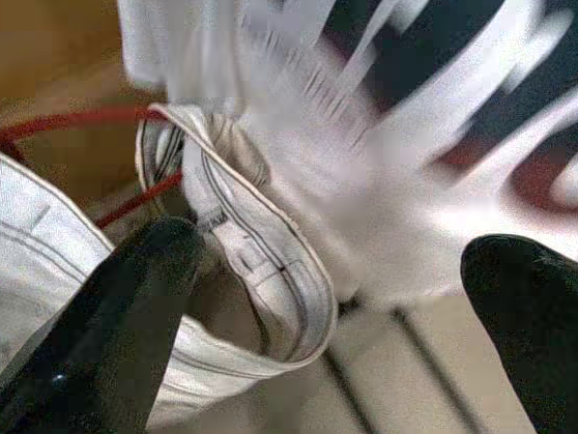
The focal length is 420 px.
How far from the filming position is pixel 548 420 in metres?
0.075

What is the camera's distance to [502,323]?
87mm

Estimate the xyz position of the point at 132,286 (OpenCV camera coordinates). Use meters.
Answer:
(-0.026, 0.011, 0.070)

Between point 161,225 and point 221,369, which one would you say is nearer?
point 161,225

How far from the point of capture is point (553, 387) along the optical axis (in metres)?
0.073

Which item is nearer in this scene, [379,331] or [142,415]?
[142,415]

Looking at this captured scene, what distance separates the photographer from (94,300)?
0.066 m

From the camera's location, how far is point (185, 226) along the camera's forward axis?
0.308 feet

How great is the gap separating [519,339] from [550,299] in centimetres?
1.3

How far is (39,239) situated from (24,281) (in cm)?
3.6

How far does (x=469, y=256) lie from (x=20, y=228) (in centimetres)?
22.1

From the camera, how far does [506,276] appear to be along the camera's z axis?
3.36 inches

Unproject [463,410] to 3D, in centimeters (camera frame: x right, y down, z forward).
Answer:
(30.7, 34.0, 72.9)

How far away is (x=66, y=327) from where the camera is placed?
0.063 metres

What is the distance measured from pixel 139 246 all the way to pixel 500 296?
0.074 meters

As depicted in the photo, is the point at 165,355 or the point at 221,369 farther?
the point at 221,369

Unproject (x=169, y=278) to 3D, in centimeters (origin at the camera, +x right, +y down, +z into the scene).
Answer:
(-2.3, 1.2, 8.3)

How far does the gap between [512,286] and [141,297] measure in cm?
7.1

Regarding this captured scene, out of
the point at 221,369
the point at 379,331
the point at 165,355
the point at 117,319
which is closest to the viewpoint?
the point at 117,319

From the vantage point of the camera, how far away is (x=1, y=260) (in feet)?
0.772

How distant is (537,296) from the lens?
2.99 inches

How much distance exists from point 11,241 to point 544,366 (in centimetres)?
24.7

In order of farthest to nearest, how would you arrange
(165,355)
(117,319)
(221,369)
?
(221,369) > (165,355) > (117,319)
